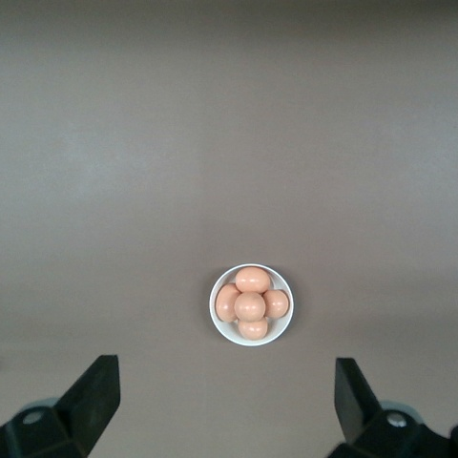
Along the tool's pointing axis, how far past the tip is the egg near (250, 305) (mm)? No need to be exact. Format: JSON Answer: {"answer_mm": 336}
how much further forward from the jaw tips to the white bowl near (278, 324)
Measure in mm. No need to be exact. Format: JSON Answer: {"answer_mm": 361}
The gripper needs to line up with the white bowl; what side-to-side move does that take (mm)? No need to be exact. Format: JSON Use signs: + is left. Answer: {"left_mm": -49}
